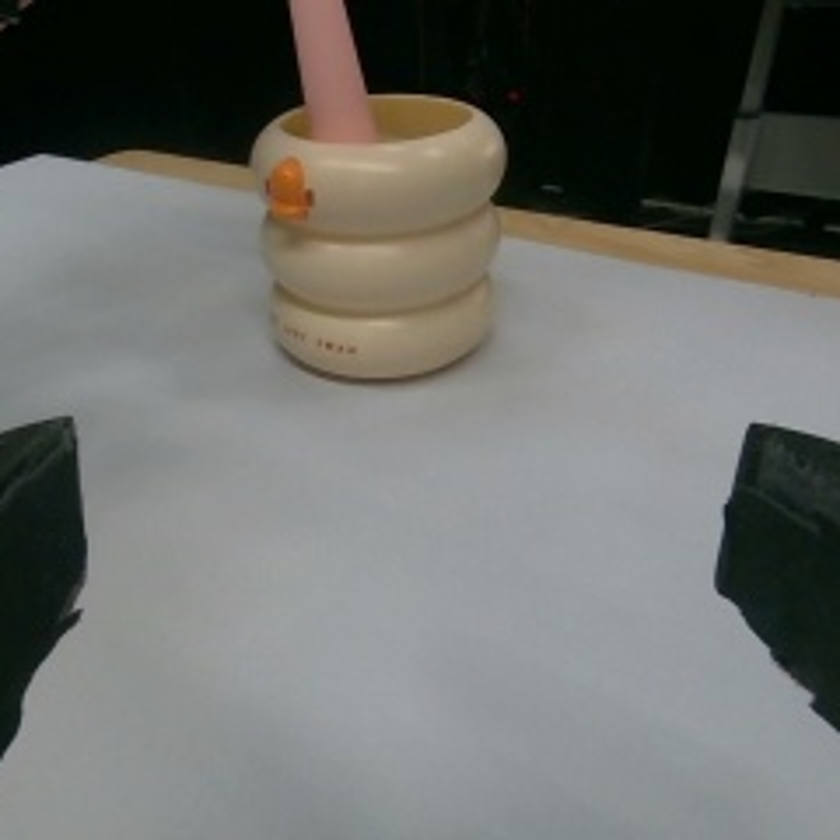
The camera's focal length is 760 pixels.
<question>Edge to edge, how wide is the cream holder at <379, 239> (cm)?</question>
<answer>9.6 cm</answer>
